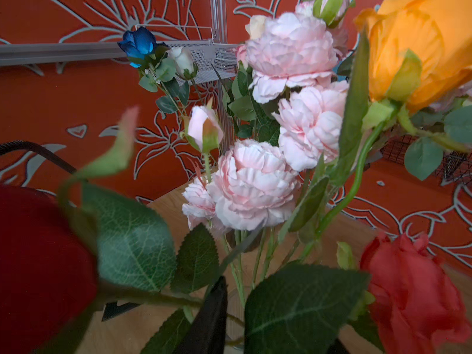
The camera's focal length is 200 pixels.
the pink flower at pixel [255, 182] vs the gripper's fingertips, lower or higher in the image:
higher
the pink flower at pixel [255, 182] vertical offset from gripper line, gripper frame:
19 mm up
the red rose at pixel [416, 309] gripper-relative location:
94 mm to the right, 33 mm down, 7 mm forward
